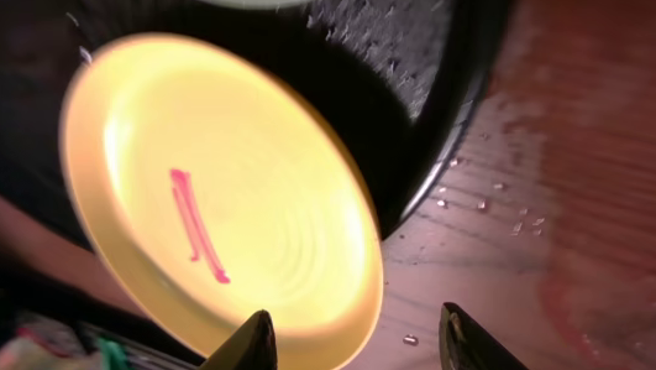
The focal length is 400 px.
[INFO] the yellow plate at (221, 207) horizontal side vs hand: Left.
[INFO] end effector to the yellow plate at (221, 207) axial: 12 cm.
